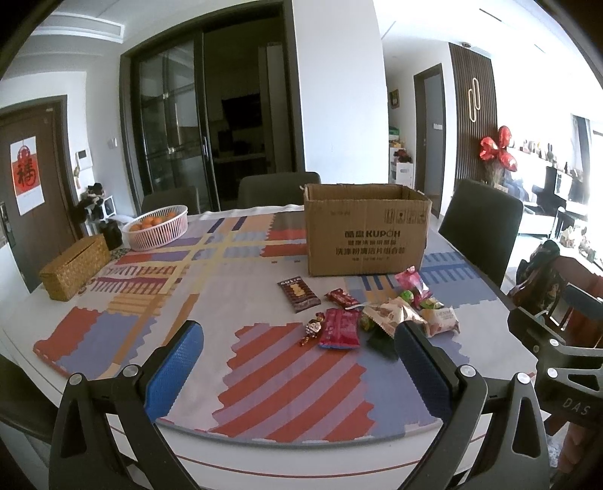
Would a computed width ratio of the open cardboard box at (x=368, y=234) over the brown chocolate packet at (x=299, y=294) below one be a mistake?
yes
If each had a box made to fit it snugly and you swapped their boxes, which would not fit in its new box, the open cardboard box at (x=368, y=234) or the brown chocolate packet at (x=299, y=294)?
the open cardboard box
